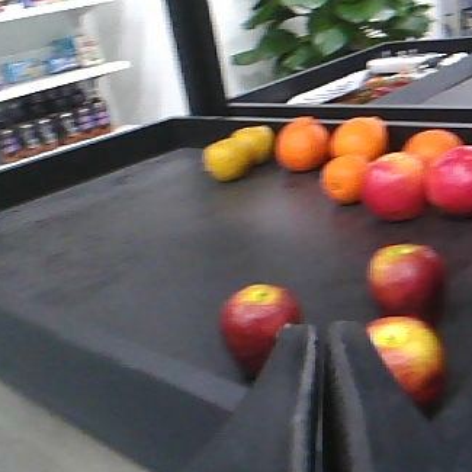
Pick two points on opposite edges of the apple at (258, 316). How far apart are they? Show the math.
True size ≈ 7.4 cm
Endpoints: (230, 350), (283, 287)
Apparent size = sqrt((283 - 230)^2 + (350 - 287)^2) = 82 px
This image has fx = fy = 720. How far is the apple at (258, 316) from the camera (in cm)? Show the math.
Distance from the camera = focal length * true size / apparent size = 720 * 7.4 / 82 = 65.0 cm
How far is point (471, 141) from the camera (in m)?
1.145
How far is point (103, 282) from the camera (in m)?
0.955
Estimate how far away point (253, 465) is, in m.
0.076
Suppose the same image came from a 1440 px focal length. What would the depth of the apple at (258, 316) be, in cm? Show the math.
Distance from the camera = focal length * true size / apparent size = 1440 * 7.4 / 82 = 130.0 cm
